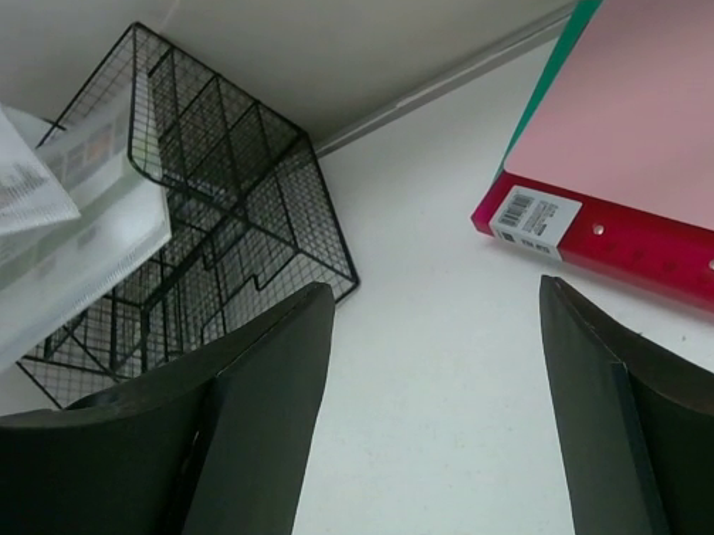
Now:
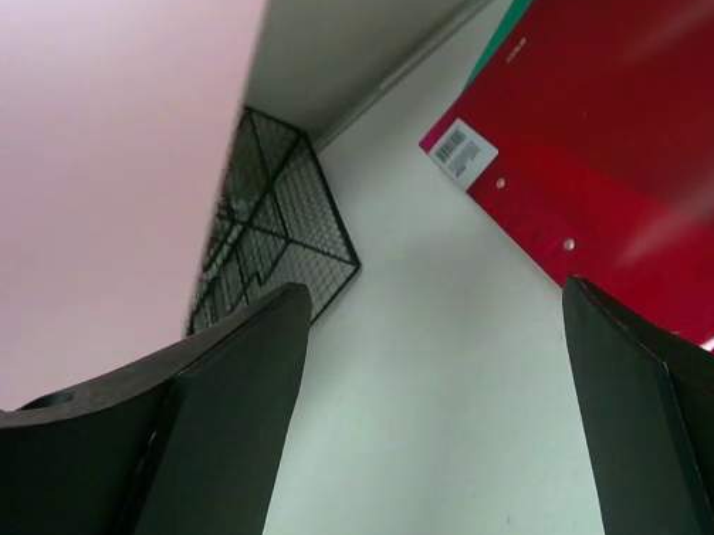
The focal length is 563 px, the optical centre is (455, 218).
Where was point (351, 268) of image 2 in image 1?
[349, 284]
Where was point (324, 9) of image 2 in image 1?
[361, 22]
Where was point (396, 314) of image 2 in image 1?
[397, 339]
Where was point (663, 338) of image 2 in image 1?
on the gripper
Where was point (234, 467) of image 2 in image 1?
on the gripper
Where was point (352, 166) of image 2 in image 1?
[359, 180]
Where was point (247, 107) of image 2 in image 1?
[255, 100]
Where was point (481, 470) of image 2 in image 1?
[479, 508]
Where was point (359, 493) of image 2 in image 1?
[338, 514]
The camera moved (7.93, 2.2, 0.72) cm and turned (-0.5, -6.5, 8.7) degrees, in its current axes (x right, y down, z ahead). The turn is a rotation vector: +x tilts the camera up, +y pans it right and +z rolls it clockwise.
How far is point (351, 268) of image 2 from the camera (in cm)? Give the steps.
Match in image 1: (349, 284)
Lens distortion: small
With the camera's turn undone = (349, 284) rotated by (0.5, 6.5, -8.7) degrees = (424, 288)
Shift in x = 424 - 351 = 73 px
Pixels from centre = 424 - 455 = -31 px
Depth = (focal length * move right - pixels from centre * move ahead) / shift = (563 * 7.93 - (-31) * 0.72) / 73 = (4464.59 - (-22.32)) / 73 = 4486.91 / 73 = 61.5 cm
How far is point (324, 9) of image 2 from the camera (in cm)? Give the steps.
Match in image 1: (361, 22)
Lens distortion: small
With the camera's turn undone = (361, 22) rotated by (0.5, 6.5, -8.7) degrees = (397, 31)
Shift in x = 397 - 324 = 73 px
Pixels from centre = 397 - 455 = -58 px
Depth = (focal length * move right - pixels from centre * move ahead) / shift = (563 * 7.93 - (-58) * 0.72) / 73 = (4464.59 - (-41.76)) / 73 = 4506.35 / 73 = 61.7 cm
